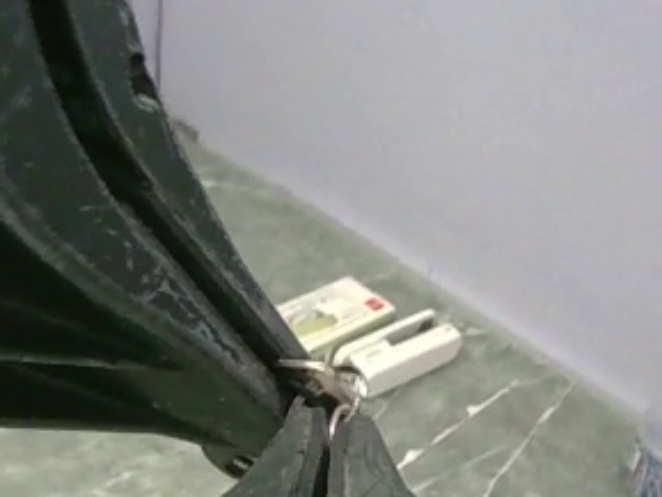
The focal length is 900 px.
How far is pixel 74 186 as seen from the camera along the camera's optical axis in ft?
0.44

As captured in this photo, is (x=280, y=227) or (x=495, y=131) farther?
(x=280, y=227)

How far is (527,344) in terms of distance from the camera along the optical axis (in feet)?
2.43

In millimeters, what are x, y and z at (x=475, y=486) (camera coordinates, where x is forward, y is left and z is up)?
(597, -98, -162)

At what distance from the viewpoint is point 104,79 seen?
0.460ft

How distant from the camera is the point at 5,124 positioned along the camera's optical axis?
11.8cm

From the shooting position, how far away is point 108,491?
0.56 metres

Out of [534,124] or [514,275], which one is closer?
[534,124]

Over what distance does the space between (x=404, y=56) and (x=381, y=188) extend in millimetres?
125

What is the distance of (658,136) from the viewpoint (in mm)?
631

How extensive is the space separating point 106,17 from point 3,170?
3.4 cm

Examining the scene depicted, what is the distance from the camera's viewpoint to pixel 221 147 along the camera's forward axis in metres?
0.97

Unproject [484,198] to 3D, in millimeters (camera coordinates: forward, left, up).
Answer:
(753, -128, 41)

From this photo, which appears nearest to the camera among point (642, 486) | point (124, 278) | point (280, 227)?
point (124, 278)

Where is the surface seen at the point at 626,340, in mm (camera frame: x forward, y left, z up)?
(698, -233, -72)

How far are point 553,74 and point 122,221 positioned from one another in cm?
57.9

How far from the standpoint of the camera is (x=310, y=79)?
85.1 centimetres

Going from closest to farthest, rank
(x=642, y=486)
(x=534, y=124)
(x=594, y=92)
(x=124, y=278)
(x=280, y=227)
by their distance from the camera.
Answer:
(x=124, y=278) → (x=642, y=486) → (x=594, y=92) → (x=534, y=124) → (x=280, y=227)

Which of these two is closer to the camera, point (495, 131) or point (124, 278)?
point (124, 278)

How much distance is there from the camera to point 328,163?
86.9 cm

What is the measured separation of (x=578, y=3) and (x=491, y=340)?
0.887 ft

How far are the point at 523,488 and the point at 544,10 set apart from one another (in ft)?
1.13

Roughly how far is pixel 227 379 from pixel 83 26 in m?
0.07
